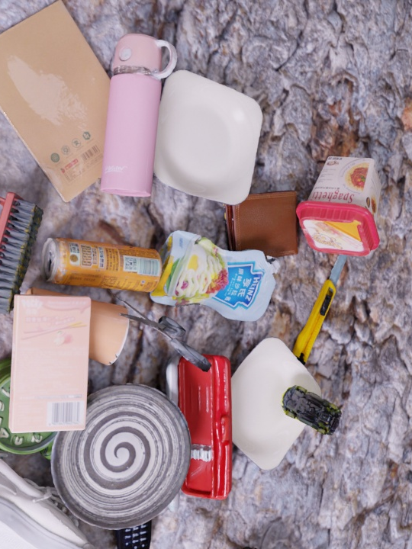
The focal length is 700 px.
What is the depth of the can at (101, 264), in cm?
88.9
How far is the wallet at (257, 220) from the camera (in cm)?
104.0
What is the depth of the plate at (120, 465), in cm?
87.0
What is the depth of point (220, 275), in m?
0.968
